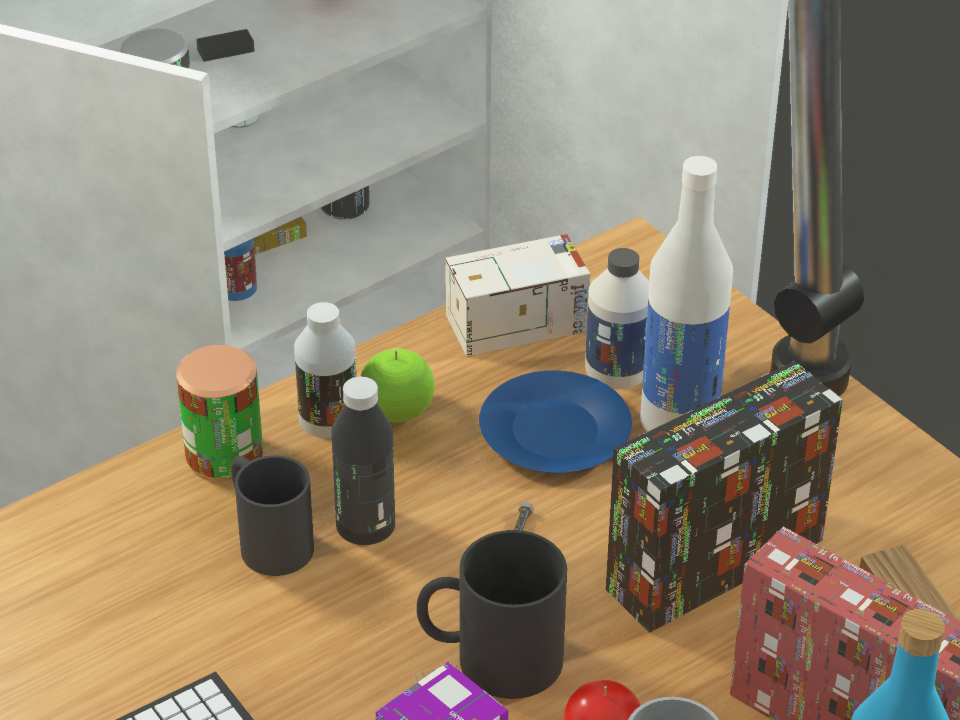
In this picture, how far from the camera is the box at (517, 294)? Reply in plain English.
The camera is separated from the box at (517, 294) by 223 centimetres.

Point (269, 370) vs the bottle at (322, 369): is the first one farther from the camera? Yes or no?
yes

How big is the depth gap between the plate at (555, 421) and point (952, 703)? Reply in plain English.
The plate at (555, 421) sits deeper in the scene than point (952, 703), by 44 centimetres.

